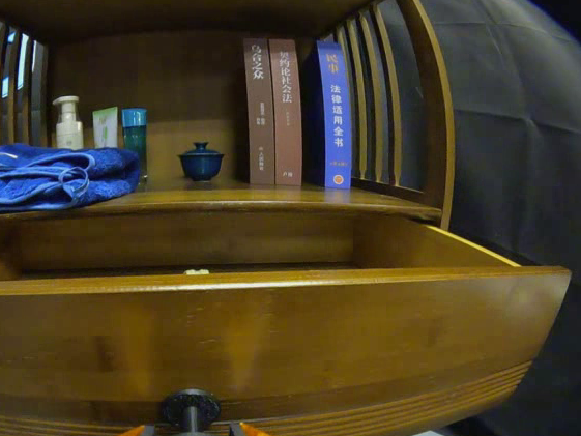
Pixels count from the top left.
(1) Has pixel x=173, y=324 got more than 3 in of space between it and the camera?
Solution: yes
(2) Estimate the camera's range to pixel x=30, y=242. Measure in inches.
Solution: 13.2 in
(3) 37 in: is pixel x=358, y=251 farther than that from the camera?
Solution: no
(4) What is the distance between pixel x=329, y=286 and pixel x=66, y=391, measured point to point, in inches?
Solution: 5.2 in
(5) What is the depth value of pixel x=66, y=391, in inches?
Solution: 4.3 in
